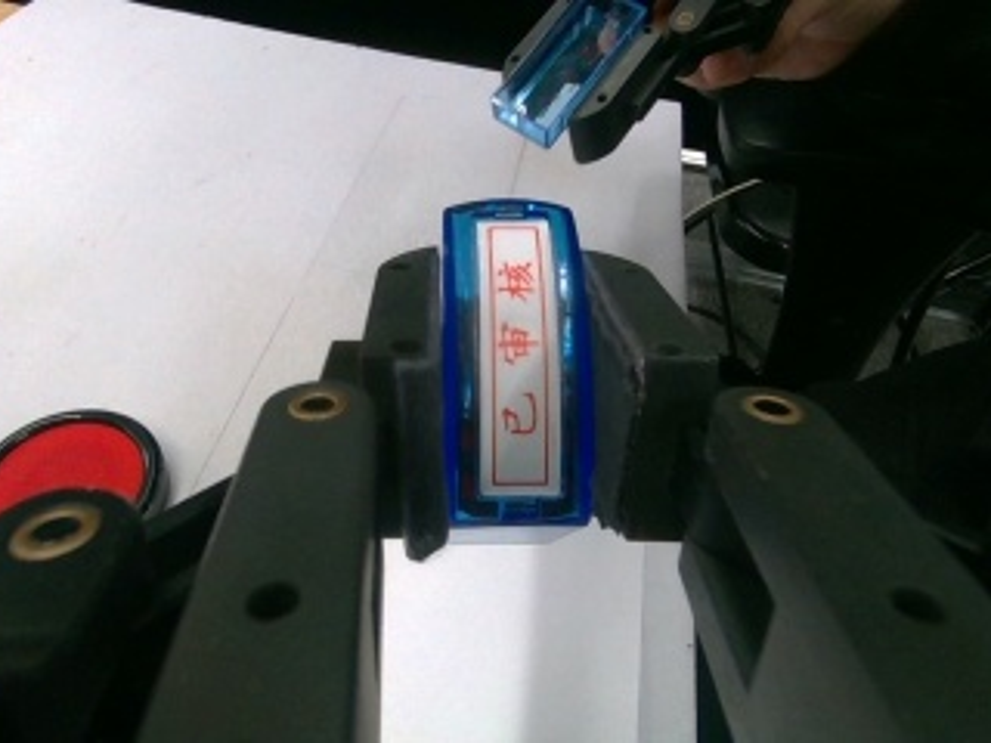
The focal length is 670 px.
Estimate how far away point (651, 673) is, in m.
0.237
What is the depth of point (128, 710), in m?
0.062
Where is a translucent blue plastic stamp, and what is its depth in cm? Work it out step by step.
Location: (518, 385)
Opposite edges: (512, 201), (523, 538)
Size in pixels = sqrt((523 - 512)**2 + (538 - 201)**2) = 337 px
Real size ~ 5.4 cm
Depth = focal length * real size / size in pixels = 670 * 5.4 / 337 = 10.7 cm
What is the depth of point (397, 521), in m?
0.093
